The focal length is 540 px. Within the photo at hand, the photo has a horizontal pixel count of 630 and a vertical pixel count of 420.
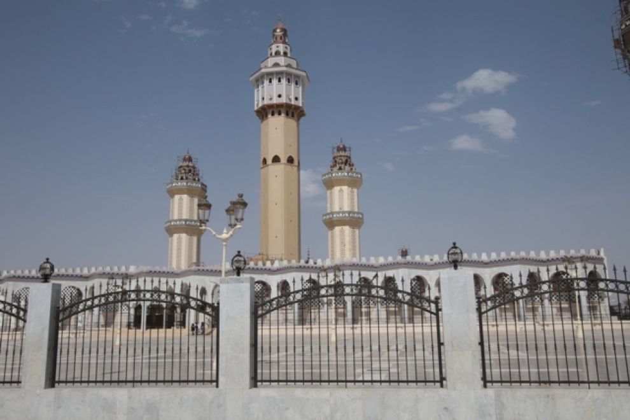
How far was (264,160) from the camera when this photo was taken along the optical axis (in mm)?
54906

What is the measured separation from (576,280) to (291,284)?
118 feet

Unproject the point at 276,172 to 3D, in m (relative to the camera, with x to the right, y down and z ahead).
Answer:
(-3.79, -3.73, 53.56)

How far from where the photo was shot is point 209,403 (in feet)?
28.7

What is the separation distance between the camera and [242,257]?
9.45 m

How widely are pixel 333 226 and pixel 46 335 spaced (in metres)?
42.9

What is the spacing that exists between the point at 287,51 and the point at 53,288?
52091 mm

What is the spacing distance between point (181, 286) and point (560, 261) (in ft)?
97.2

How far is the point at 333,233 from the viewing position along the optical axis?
51.6 m

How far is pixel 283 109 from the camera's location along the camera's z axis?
179ft

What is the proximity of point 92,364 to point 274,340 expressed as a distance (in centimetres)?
1273

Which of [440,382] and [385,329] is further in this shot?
[385,329]

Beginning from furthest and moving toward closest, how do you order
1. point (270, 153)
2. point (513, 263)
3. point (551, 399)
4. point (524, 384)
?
point (270, 153) > point (513, 263) > point (524, 384) > point (551, 399)

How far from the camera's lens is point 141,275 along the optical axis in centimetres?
4319

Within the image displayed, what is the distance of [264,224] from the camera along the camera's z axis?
176ft

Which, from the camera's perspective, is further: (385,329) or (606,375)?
(385,329)

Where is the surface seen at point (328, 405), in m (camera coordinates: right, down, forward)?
(0.21, 3.07, 8.53)

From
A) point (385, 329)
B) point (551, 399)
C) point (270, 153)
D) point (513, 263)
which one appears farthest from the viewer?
point (270, 153)

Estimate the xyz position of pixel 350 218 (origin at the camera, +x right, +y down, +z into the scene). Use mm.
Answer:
(3310, 805, 50938)

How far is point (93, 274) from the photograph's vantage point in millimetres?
44750

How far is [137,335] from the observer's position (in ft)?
109

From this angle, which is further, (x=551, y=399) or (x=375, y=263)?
(x=375, y=263)

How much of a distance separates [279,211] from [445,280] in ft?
147
